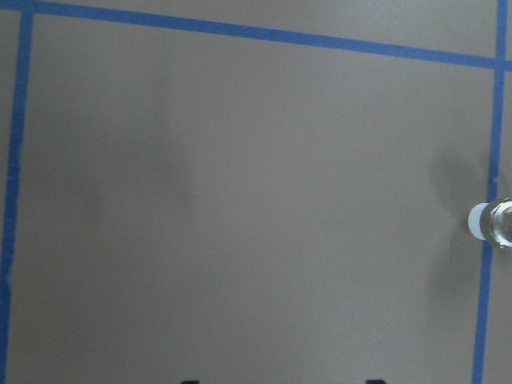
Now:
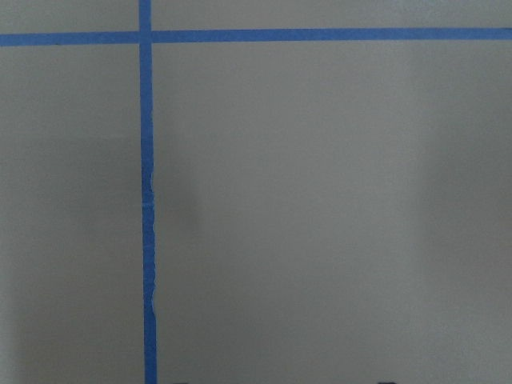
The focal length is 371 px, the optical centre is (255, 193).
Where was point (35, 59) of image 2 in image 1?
out of view
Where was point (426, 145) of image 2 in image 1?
[307, 149]
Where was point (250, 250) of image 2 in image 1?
[121, 235]
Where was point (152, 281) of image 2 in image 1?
[15, 256]
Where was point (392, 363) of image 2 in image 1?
[251, 358]
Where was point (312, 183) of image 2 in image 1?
[191, 174]
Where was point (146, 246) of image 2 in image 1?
[11, 220]
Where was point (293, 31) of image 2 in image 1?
[187, 21]
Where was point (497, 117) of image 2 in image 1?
[377, 130]
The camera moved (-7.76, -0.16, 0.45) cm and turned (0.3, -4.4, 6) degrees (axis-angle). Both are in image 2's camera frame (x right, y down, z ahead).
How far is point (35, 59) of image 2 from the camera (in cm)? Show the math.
In image 1: out of view, so can't triangulate
Depth by eye ≈ 30.1 cm
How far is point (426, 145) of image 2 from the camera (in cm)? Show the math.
In image 1: (307, 149)
Lens distortion: small
Corrected for the turn = (307, 149) rotated by (-0.3, 4.4, -6) degrees = (331, 144)
Disparity in x = 331 - 426 = -95 px
Pixels from centre = 331 - 255 = 76 px
Depth = (focal length · move right - pixels from centre · move ahead) / disparity = (371 · (-7.76) - 76 · 0.45) / (-95) = (-2878.96 - 34.2) / (-95) = -2913.16 / (-95) = 30.7 cm
